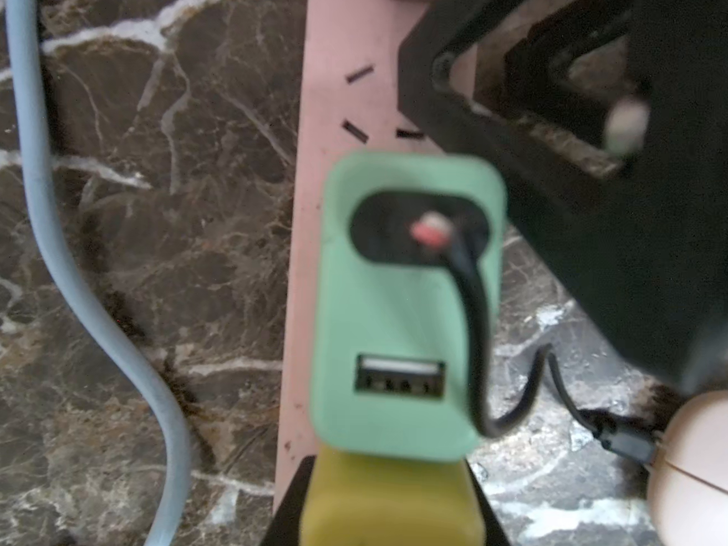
The spot at pixel (164, 221) is at a depth of 0.129 meters.
The spot at pixel (561, 494) sits 0.126 meters from the camera.
The range from the camera to the spot at pixel (248, 39) is 0.123 meters.
The scene depth at the spot at pixel (262, 240) is 0.127 meters.
